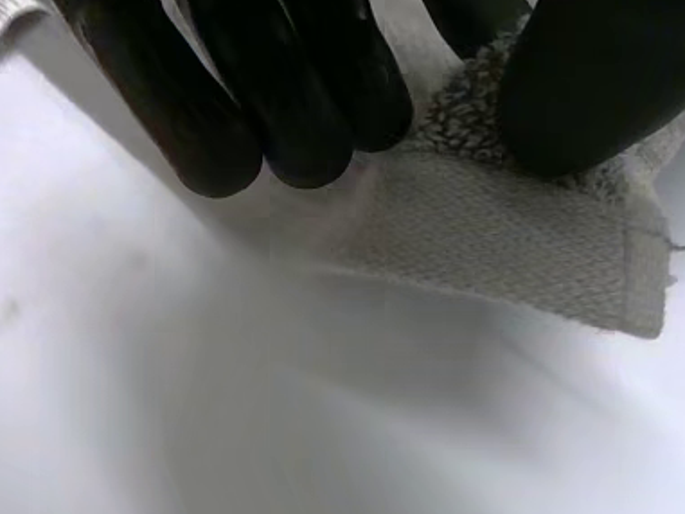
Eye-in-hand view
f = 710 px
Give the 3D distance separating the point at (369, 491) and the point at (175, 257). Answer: Somewhere around 8.9 cm.
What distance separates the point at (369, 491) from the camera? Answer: I'd estimate 15.5 cm.
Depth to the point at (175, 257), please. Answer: Roughly 20.5 cm from the viewpoint.
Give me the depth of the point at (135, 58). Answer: Around 11.5 cm.
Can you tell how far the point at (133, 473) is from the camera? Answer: Its depth is about 17.6 cm.
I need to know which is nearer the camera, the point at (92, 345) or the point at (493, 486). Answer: The point at (493, 486) is nearer the lens.
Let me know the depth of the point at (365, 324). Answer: The point at (365, 324) sits about 17.3 cm away.
